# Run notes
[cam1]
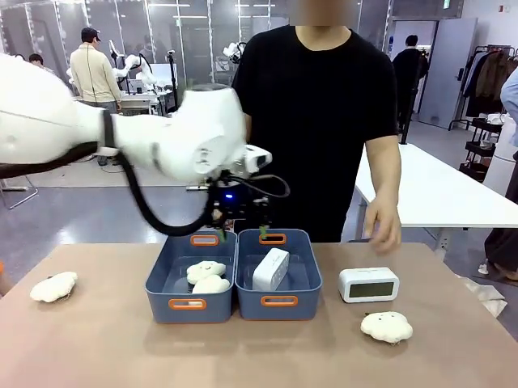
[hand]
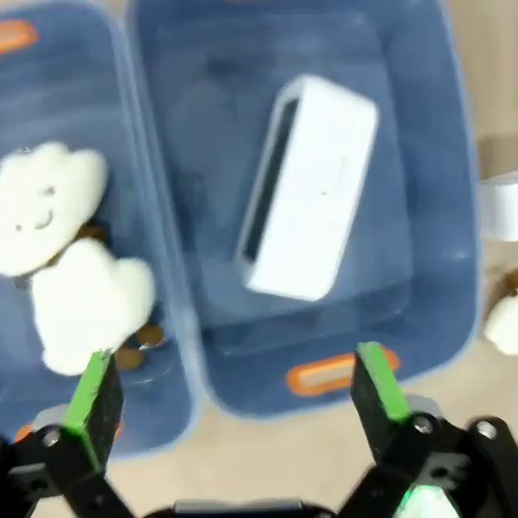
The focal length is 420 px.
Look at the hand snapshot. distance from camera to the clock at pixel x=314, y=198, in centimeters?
24.3
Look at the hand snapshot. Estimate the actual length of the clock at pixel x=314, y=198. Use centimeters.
13.5
